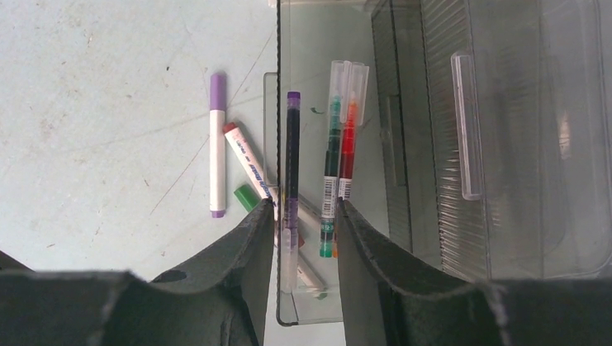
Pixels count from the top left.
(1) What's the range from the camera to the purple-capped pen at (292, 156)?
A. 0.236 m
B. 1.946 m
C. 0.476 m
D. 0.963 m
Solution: A
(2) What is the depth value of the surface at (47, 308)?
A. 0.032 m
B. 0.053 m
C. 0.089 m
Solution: A
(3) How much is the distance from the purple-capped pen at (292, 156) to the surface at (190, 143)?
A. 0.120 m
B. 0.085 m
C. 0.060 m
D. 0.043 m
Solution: A
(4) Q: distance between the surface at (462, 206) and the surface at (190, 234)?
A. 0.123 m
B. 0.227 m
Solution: B
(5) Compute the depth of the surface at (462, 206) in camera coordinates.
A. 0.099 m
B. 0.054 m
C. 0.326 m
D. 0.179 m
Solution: D
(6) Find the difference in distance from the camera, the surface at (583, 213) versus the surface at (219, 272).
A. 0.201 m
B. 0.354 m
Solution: A
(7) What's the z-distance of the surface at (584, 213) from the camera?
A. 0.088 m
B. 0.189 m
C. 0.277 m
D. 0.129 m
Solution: C
